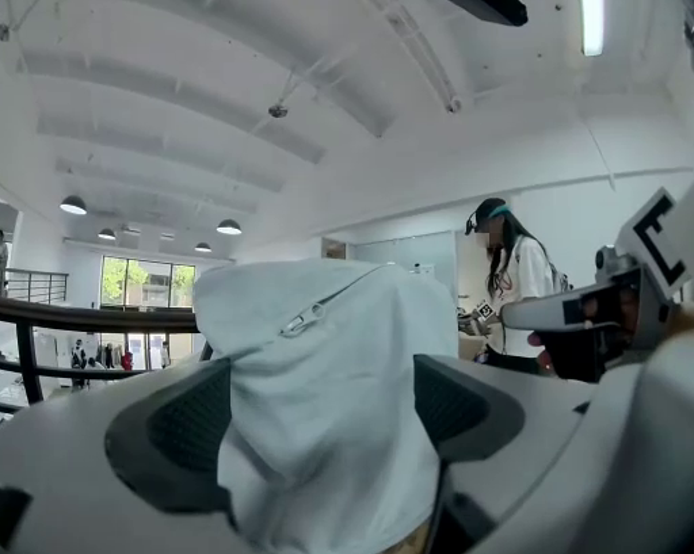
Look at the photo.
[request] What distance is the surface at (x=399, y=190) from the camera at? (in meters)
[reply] Depth: 2.84 metres.
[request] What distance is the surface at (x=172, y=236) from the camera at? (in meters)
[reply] Depth: 5.52 metres.
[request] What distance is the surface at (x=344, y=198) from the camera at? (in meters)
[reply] Depth: 3.54 metres.
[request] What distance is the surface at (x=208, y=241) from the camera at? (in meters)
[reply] Depth: 6.46 metres.
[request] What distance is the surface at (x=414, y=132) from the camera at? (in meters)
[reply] Depth: 2.60 metres.
